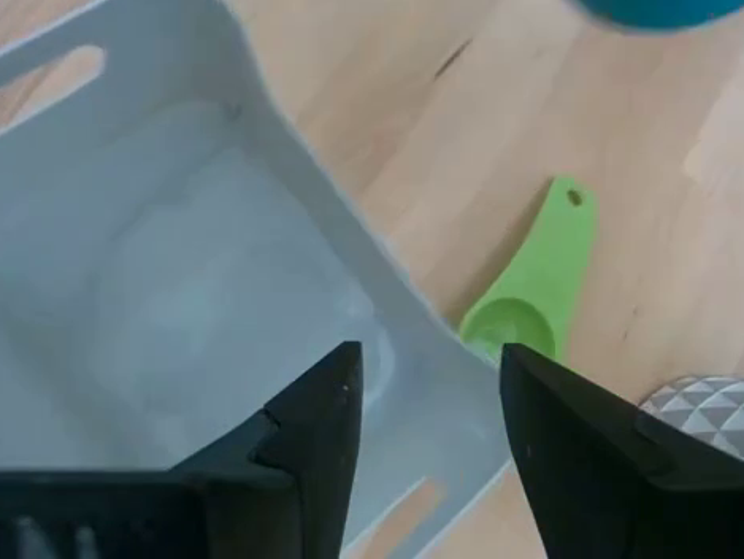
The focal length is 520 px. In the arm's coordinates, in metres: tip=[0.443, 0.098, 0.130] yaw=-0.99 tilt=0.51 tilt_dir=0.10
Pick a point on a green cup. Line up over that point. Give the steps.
Green cup: at (527, 297)
Going straight down, the gripper lands at: (334, 338)
Error right in the image ≈ 0.086 m
Error up in the image ≈ 0.018 m
Image right, in the arm's axes = (cos(yaw), sin(yaw)) = (cos(-0.99), sin(-0.99)) = (0.549, -0.836)
Image up, in the arm's axes = (-sin(yaw), cos(yaw)) = (0.836, 0.549)
Move = error right × image right + error up × image up = 0.086 × (0.549, -0.836) + 0.018 × (0.836, 0.549) = (0.062, -0.062) m
New position = tip + move = (0.443, 0.098) + (0.062, -0.062) = (0.505, 0.036) m
Distance to move = √(0.062² + (-0.062)²) = 0.088 m
Lined up before the move (within 0.02 m)? 0.088 ≥ 0.02, so no
